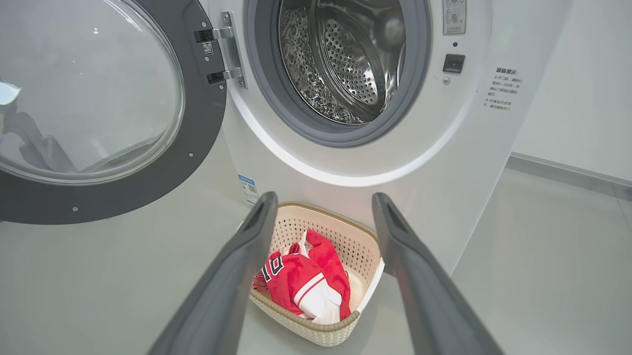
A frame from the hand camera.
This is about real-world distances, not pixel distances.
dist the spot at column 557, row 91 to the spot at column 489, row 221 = 39.0 centimetres
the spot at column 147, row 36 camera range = 32.3 centimetres
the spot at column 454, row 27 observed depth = 24.7 centimetres
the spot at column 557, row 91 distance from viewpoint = 61.1 centimetres
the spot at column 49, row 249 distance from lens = 64.6 centimetres
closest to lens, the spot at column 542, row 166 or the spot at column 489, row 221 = the spot at column 489, row 221
